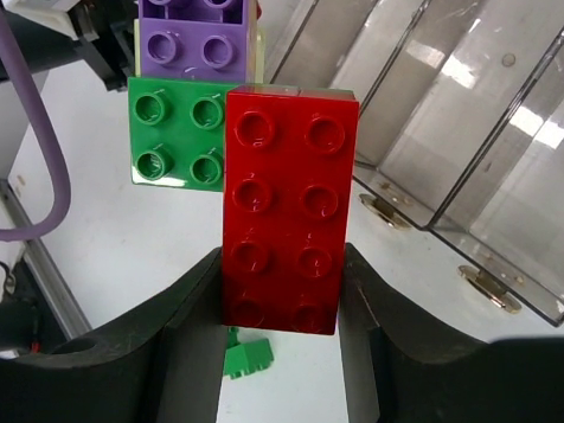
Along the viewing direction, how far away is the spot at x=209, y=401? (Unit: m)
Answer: 0.110 meters.
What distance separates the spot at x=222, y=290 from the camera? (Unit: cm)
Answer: 12.7 centimeters.
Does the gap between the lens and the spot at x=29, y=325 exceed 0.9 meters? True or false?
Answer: False.
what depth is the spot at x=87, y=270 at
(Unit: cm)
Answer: 58.7 centimeters.
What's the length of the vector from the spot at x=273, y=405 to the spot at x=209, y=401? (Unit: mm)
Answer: 304 millimeters.
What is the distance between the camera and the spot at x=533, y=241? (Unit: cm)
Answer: 27.6 centimeters.
